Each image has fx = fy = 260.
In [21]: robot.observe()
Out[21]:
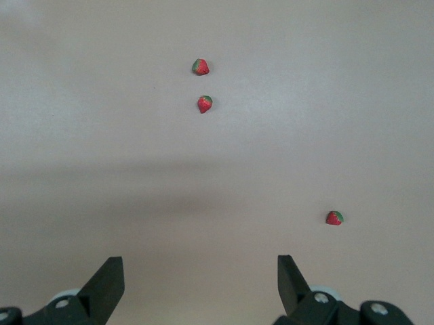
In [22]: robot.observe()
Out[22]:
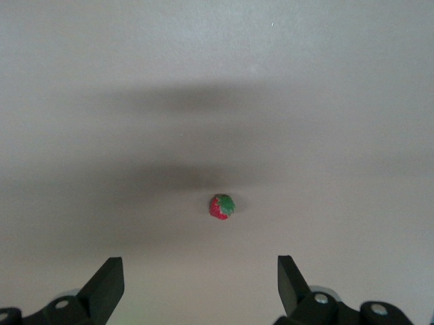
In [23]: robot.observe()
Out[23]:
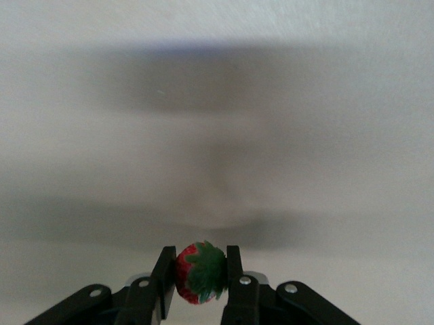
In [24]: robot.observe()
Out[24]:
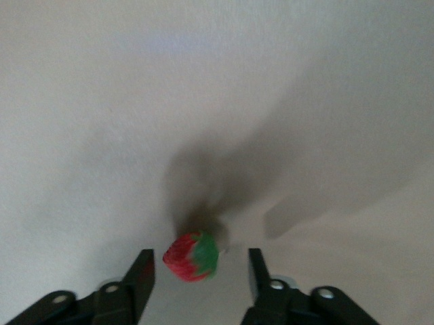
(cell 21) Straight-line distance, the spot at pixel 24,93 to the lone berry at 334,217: 30.6 in.
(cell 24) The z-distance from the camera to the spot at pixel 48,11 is 5.3 in.
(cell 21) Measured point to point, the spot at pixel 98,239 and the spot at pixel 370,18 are 32.0 in apart.
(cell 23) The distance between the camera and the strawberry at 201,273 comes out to 5.2 in.
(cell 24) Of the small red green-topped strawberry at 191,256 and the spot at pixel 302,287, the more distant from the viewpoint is the spot at pixel 302,287.
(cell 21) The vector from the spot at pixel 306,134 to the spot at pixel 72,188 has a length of 22.6 in.
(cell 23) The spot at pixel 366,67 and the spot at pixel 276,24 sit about 1.8 in from each other.
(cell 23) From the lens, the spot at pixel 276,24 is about 4.5 in away.
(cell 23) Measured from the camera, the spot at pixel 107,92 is 5.2 in away.
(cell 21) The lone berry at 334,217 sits 24.2 in from the camera.
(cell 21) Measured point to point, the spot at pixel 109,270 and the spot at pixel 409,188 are 27.9 in apart.
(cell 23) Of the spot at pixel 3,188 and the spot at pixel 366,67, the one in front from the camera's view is the spot at pixel 366,67.
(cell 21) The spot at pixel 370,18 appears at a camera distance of 22.3 in.
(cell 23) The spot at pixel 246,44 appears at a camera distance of 4.7 in.
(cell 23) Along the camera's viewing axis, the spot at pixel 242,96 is 5.1 in out.
